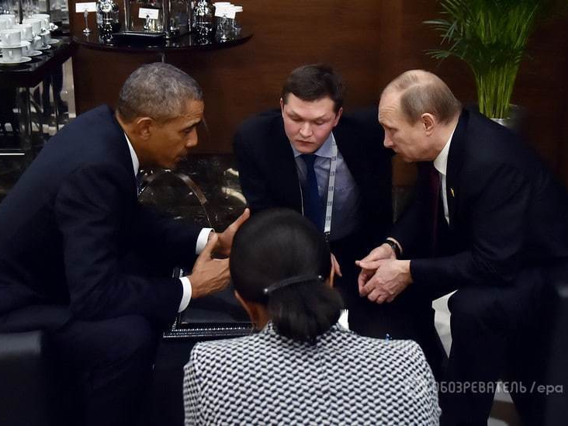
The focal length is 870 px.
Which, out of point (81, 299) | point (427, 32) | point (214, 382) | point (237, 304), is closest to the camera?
point (214, 382)

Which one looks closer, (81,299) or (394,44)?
(81,299)

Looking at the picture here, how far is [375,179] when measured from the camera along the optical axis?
10.2ft

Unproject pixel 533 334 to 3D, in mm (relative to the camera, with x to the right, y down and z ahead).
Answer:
(740, 361, 2572)

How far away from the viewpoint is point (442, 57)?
466 cm

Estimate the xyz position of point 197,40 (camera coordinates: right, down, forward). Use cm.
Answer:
(-52, -103, 516)

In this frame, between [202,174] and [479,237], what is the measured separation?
3152mm

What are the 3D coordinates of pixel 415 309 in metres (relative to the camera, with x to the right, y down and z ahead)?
(0.45, 0.33, 2.96)

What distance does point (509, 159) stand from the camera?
258cm

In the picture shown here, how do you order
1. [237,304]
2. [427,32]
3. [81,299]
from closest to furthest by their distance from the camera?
1. [81,299]
2. [237,304]
3. [427,32]

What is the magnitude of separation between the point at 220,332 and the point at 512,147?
105 cm

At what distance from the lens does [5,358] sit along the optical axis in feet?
6.98

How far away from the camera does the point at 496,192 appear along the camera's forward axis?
2.55 metres

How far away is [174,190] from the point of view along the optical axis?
5.16 meters

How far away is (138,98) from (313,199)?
0.85 metres

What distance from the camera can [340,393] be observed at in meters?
1.54

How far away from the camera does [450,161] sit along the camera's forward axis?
2651mm

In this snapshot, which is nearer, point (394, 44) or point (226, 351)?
point (226, 351)

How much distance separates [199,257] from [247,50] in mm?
3441

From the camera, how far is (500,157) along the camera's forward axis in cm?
258

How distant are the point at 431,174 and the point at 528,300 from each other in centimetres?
53

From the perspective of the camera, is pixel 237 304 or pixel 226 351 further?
pixel 237 304

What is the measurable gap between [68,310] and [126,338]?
201mm
